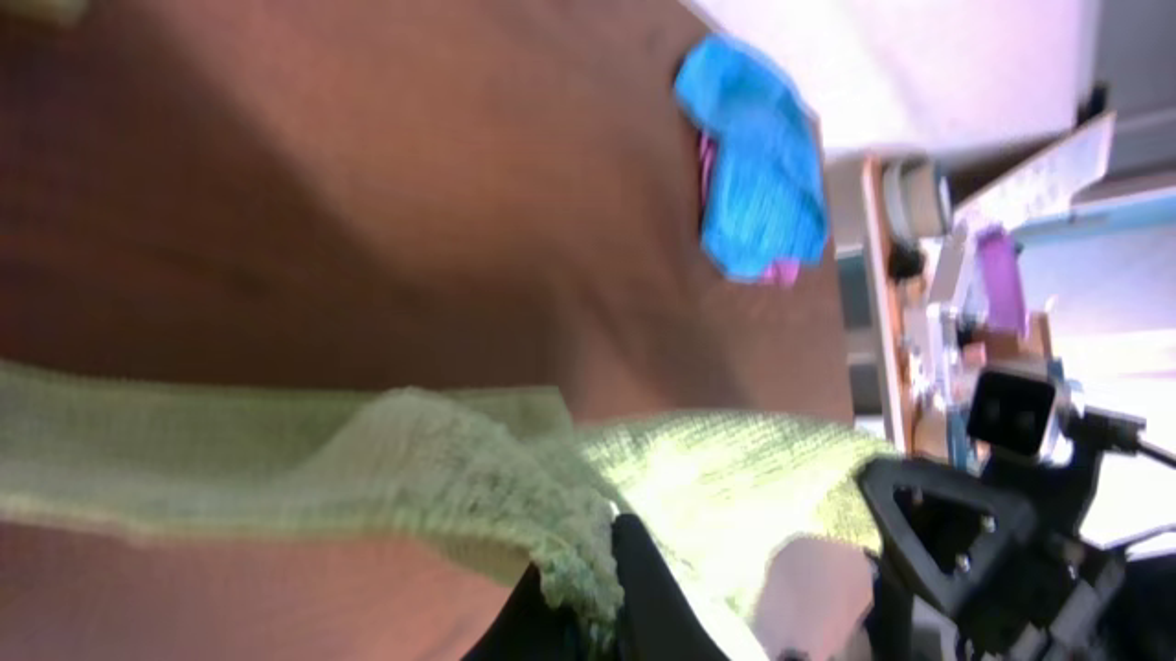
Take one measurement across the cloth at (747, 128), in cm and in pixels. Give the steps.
Physical span ≈ 24.9 cm
Opposite edges: (732, 39), (772, 265)
Apparent span = √((772 - 732)² + (265 - 39)²) = 230 px
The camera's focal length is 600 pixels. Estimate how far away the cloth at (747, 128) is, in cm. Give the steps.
Distance = focal length · physical span / apparent span = 600 · 24.9 / 230 = 65.0 cm
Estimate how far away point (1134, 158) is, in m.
1.67
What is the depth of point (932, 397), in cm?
130.5
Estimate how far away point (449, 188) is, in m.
0.36
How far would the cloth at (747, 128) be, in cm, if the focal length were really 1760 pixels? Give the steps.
Distance = focal length · physical span / apparent span = 1760 · 24.9 / 230 = 190.5 cm
